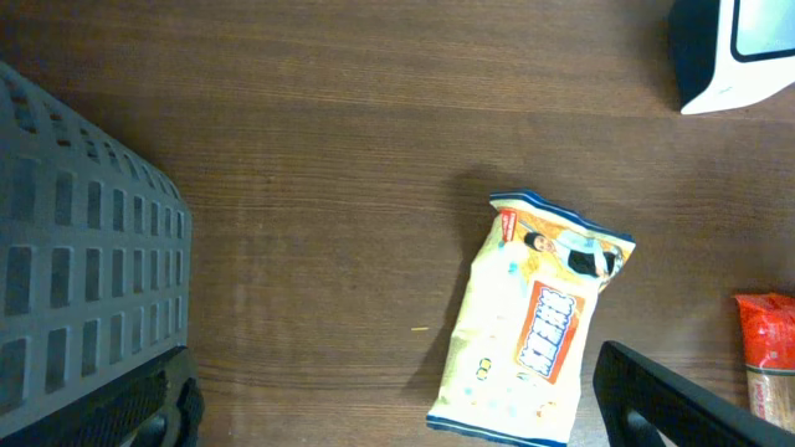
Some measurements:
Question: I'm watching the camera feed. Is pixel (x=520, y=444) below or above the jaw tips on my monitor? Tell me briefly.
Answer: In the photo, pixel (x=520, y=444) is below the jaw tips.

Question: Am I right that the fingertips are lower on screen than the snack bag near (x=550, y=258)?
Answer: Yes.

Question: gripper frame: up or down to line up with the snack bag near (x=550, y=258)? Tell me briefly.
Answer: Go down.

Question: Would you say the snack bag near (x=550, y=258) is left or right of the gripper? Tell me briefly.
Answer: It's right for the snack bag near (x=550, y=258).

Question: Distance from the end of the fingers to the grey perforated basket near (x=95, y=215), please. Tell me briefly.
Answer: Estimated at 7.5 in.

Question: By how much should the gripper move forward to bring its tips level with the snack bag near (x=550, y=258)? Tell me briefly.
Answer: Roughly 8.7 in ahead of the tips.

